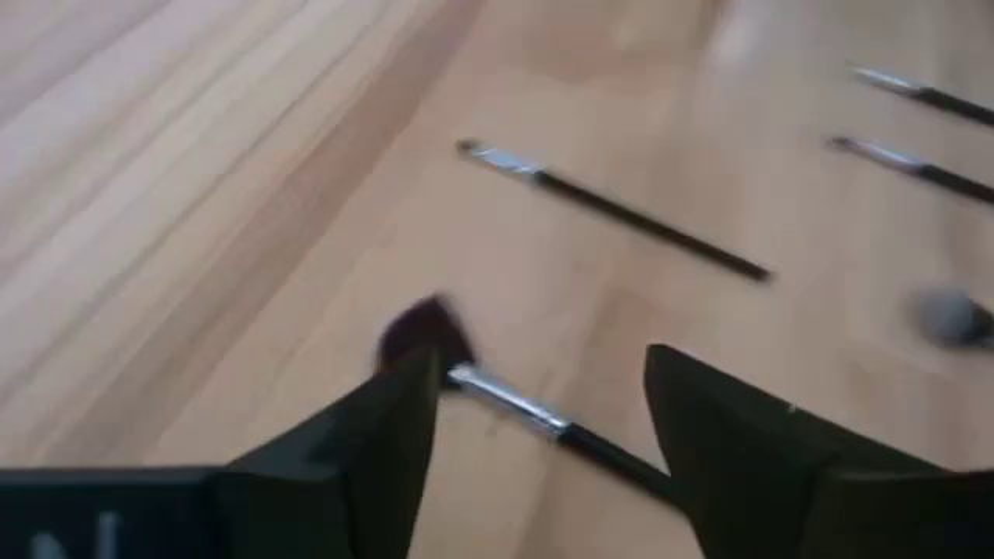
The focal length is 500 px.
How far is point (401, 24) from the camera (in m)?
0.258
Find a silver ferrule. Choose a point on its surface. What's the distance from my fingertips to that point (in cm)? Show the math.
Where the fingertips would meet: at (548, 371), depth ≈ 11.0 cm
Silver ferrule: at (474, 381), depth ≈ 17.1 cm
Forward = object depth - fingertip depth = 17.1 - 11.0 = 6.1 cm
Right of the fingertips ≈ -1.9 cm
Down from the fingertips ≈ 1.4 cm
Straight-line distance = sqrt(forward^2 + right^2 + down^2) = sqrt(6.1^2 + (-1.9)^2 + 1.4^2) = 6.5 cm
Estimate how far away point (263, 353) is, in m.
0.168
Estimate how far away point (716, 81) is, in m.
0.262
